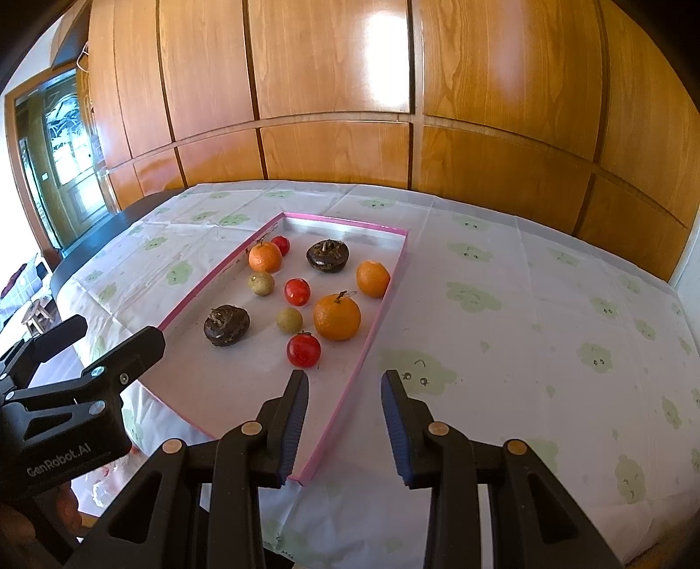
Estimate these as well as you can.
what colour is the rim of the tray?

pink

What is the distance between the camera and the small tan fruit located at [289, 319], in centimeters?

23.5 centimetres

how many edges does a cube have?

twelve edges

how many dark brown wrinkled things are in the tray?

two of them

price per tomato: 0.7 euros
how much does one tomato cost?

one tomato costs 0.7 euros.

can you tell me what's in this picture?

a shallow pink-edged tray of fruits and round veggies sits on a table with a patterned white cloth, with black gripper fingers in front and wood panels behind.

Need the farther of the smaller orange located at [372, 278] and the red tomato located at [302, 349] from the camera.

The smaller orange

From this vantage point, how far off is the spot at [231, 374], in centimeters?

21.5 centimetres

